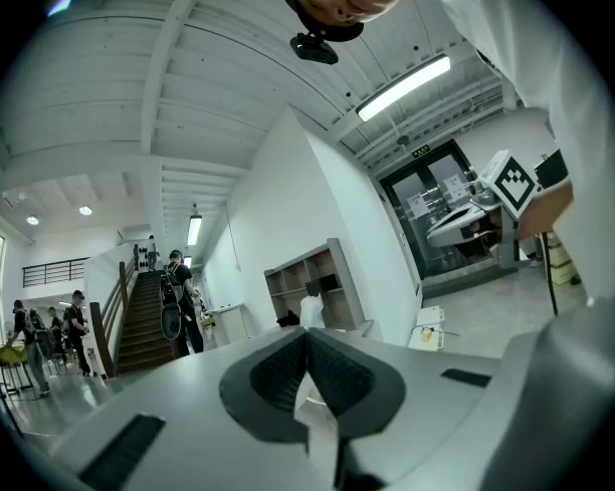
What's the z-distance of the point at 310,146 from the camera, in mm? Around 1181 millimeters.
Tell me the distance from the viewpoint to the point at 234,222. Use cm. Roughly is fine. Depth: 236 centimeters.
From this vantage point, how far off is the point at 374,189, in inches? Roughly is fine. Estimated at 87 inches.
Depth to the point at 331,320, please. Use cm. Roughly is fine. The point at 331,320 sits about 108 centimeters away.
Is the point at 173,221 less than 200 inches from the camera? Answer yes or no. yes
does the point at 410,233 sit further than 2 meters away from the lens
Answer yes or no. yes
